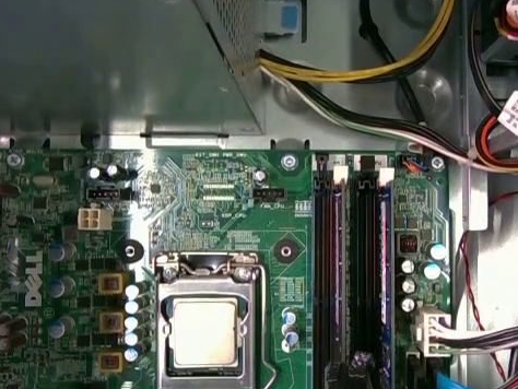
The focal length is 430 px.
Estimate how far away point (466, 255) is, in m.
0.220
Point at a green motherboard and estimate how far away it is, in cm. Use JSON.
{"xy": [145, 274], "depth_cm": 20.8}
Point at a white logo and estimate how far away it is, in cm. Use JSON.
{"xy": [34, 261], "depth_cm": 20.7}
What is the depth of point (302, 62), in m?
0.225
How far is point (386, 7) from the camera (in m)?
0.228
